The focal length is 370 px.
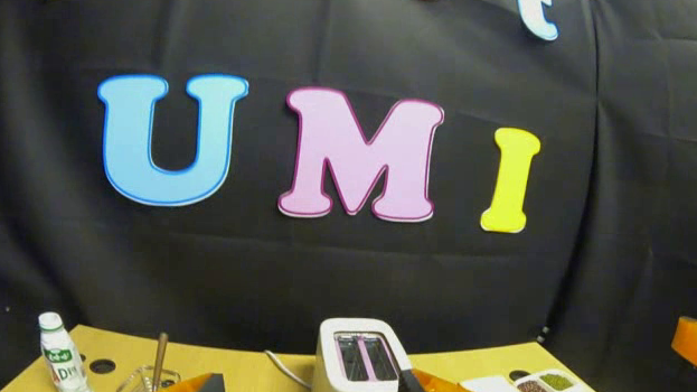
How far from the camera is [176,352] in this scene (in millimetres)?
615

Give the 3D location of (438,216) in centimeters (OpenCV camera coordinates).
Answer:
(21.1, 5.3, 82.0)

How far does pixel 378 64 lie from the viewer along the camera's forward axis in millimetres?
767

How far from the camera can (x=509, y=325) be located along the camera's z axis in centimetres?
89.2

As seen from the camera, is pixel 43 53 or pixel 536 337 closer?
pixel 43 53

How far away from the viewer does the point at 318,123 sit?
76.1 cm

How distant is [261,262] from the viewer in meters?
0.760

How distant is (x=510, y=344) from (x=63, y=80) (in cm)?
146.5

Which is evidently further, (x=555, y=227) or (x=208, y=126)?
(x=555, y=227)

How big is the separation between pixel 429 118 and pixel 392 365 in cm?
60.0

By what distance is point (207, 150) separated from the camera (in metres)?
0.718

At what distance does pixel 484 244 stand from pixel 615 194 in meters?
0.496

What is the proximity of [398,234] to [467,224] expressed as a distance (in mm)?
177

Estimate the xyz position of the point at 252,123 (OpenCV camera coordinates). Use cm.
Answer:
(-20.2, -17.8, 73.2)

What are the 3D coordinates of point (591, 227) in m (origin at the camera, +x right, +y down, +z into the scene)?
(0.728, 0.093, 0.888)

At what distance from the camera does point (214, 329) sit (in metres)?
0.752

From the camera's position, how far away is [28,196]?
0.603 m

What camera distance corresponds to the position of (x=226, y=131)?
72.3 centimetres

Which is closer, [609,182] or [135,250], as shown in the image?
[135,250]

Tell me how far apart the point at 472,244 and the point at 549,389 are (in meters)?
0.440

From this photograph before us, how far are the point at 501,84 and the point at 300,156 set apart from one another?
55.3 centimetres
